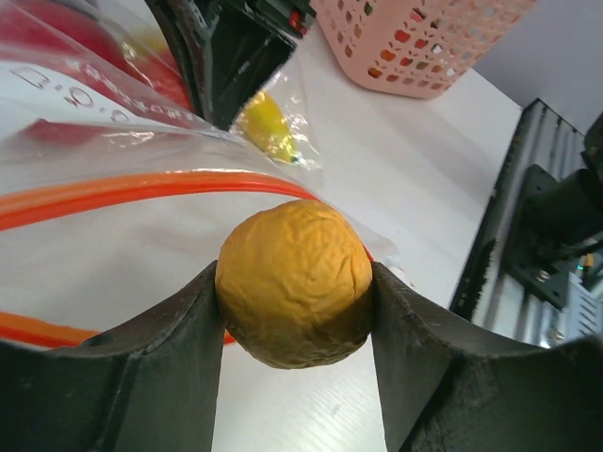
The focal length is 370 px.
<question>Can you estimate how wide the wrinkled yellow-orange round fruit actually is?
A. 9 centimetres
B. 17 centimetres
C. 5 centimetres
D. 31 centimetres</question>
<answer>C</answer>
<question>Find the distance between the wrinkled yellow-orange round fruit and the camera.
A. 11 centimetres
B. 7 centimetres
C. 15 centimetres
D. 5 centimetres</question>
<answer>A</answer>
